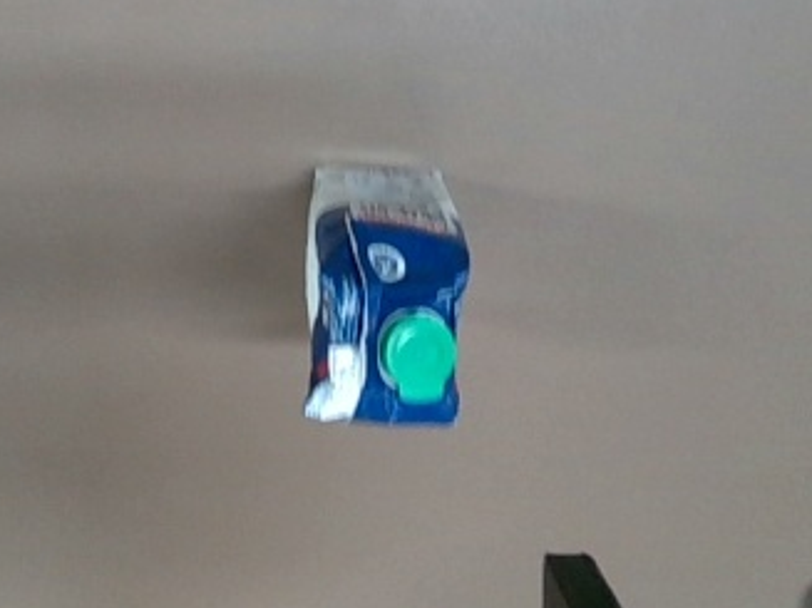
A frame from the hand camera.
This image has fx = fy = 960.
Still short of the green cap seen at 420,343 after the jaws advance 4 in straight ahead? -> yes
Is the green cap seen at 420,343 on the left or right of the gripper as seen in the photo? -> right
